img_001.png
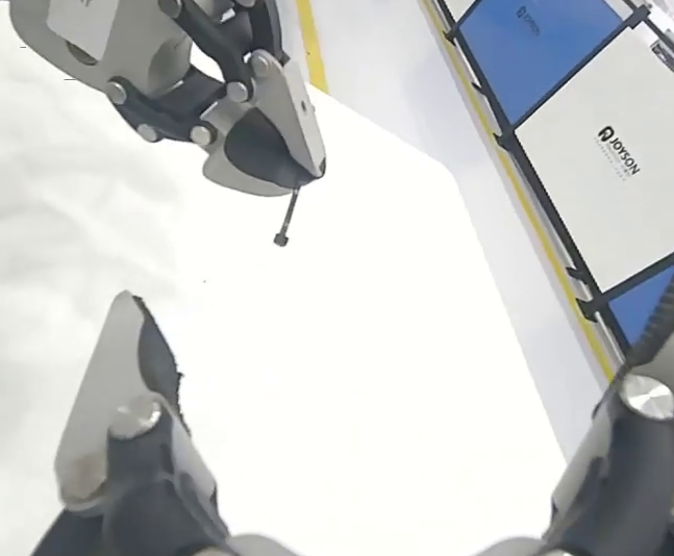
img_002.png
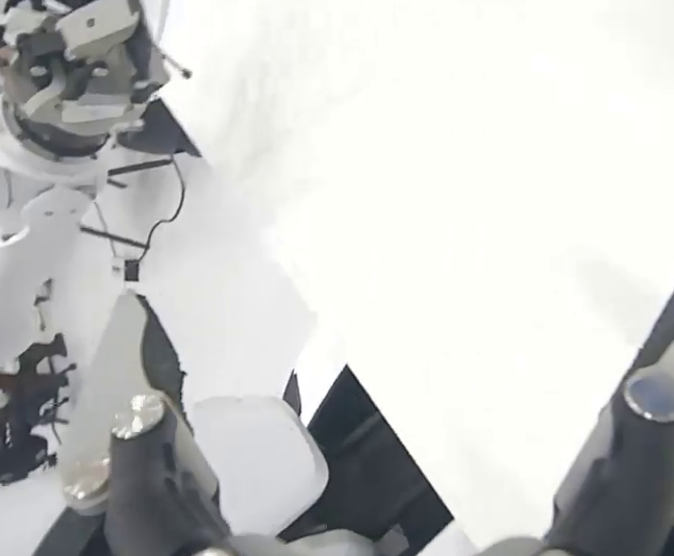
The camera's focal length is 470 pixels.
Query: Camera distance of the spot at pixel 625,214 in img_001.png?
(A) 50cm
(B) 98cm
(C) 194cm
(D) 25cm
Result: C
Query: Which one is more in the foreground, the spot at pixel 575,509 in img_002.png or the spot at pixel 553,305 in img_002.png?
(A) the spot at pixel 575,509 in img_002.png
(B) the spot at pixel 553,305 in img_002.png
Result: A
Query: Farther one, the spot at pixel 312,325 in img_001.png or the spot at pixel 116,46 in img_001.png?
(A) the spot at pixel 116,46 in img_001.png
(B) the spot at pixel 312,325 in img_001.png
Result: B
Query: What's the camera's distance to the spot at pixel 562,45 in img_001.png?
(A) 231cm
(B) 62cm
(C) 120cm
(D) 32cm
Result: A
